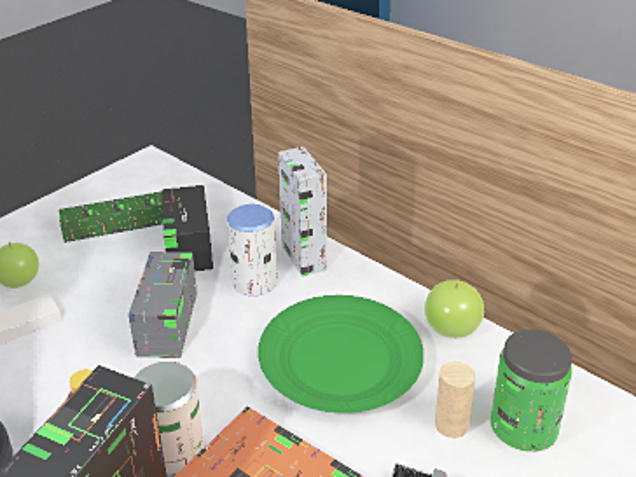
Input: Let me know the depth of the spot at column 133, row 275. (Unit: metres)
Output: About 1.22 meters
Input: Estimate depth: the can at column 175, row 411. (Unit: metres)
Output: About 0.87 meters
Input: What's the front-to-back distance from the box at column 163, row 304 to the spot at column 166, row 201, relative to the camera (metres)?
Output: About 0.20 meters
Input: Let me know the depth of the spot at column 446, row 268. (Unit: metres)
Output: About 1.55 meters
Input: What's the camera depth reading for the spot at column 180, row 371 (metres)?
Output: About 0.91 meters
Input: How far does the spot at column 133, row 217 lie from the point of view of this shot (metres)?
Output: About 1.30 meters
